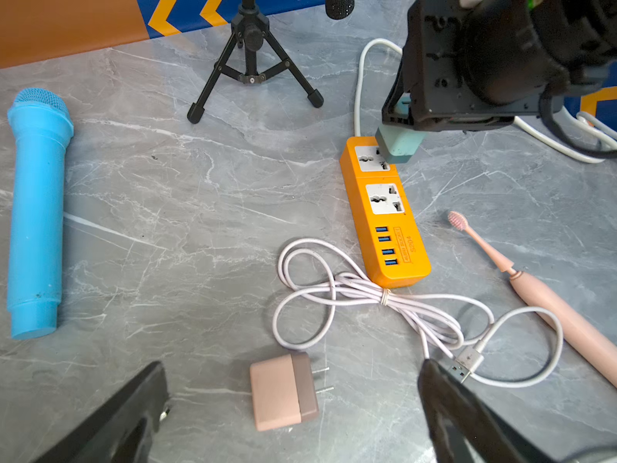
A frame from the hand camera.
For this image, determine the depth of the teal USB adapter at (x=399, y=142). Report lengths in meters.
0.245
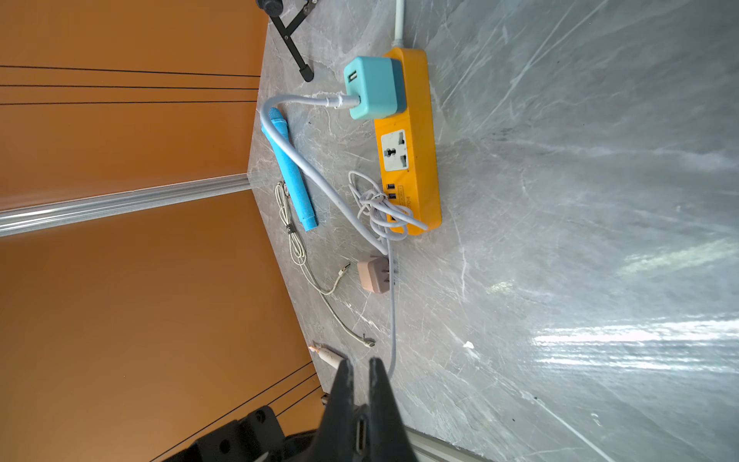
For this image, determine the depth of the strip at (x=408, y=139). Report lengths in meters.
0.235
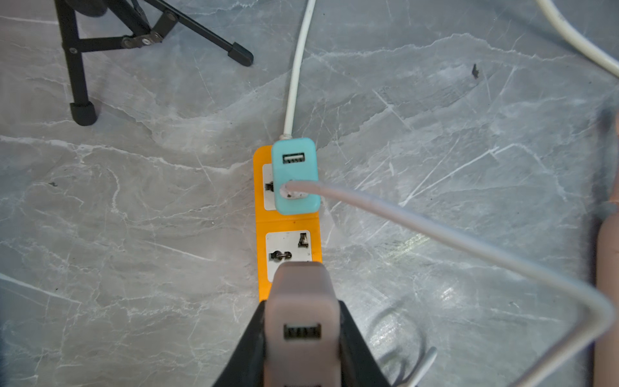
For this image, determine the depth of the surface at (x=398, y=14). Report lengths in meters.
0.208
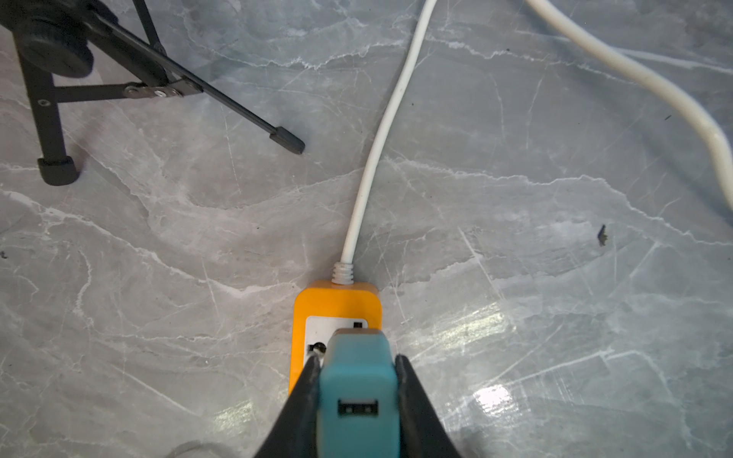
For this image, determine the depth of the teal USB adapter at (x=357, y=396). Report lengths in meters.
0.079
